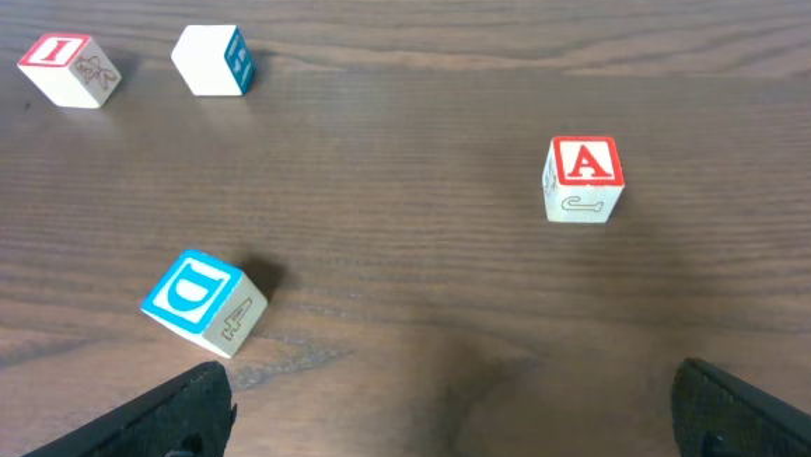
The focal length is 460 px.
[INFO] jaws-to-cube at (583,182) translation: 61 millimetres right, 7 millimetres up, 121 millimetres forward
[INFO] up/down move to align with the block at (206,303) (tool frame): 26 millimetres down
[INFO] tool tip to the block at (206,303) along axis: 74 millimetres
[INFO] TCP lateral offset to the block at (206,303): 92 millimetres left
